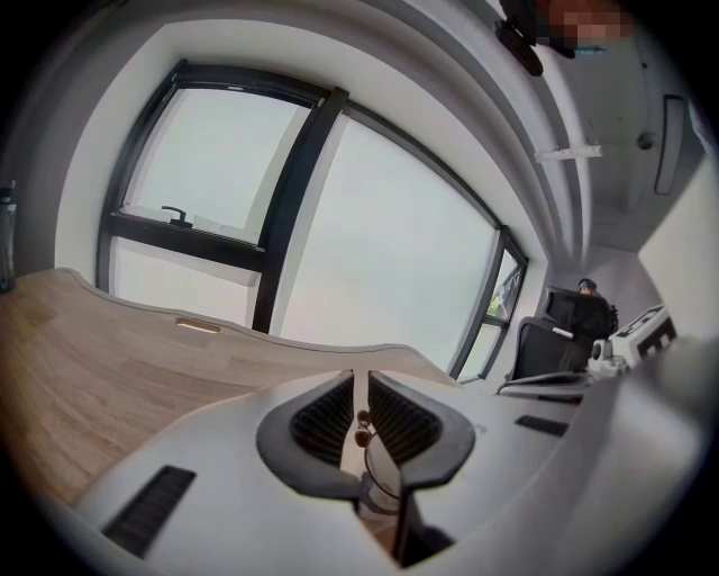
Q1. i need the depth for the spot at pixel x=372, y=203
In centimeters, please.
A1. 83.7cm

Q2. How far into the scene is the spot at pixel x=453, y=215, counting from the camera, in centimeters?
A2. 106.9cm

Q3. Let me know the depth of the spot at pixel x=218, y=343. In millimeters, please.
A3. 291mm

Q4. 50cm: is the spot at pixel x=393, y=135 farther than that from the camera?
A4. yes

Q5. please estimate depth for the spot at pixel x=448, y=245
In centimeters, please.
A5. 110.8cm

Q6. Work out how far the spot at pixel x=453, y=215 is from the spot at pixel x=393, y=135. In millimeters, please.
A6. 665mm

